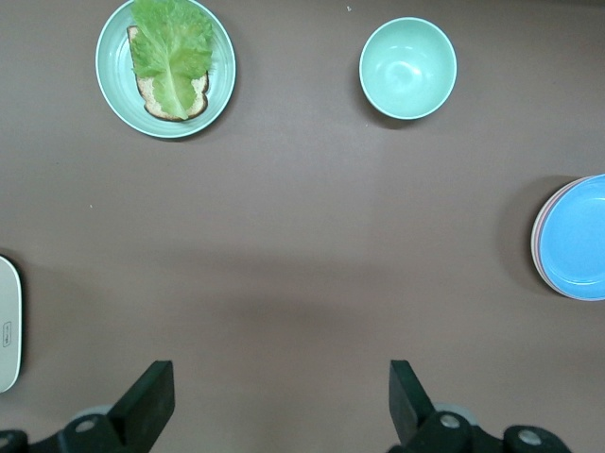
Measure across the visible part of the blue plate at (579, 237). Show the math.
Physical size ~ 16.7 cm
Edges: (571, 189), (571, 296)
Apparent size = 296 - 189 = 107 px
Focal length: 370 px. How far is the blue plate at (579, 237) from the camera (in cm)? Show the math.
Depth = focal length * physical size / apparent size = 370 * 16.7 / 107 = 57.7 cm
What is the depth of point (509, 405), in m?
0.612
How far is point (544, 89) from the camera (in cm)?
55.2
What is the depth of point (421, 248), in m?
0.579
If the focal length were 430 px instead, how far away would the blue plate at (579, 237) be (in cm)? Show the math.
Depth = focal length * physical size / apparent size = 430 * 16.7 / 107 = 67.1 cm
